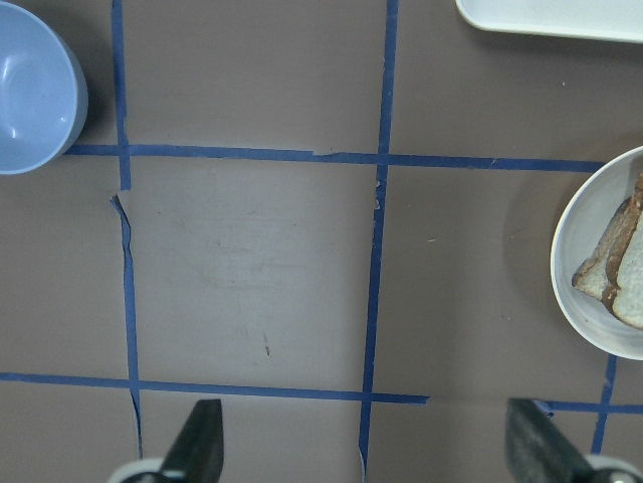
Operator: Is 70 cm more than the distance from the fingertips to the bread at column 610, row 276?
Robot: yep
